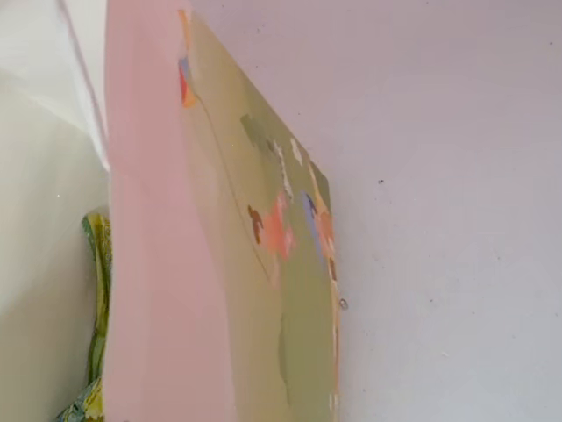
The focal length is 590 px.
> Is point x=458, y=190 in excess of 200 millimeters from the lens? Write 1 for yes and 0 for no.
1
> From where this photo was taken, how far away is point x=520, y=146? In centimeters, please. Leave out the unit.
38.9
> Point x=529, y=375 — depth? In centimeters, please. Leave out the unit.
36.4
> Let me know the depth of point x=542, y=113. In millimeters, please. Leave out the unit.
392
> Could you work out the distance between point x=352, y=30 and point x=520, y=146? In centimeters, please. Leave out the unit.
11.7
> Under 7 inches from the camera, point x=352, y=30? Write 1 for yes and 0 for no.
0
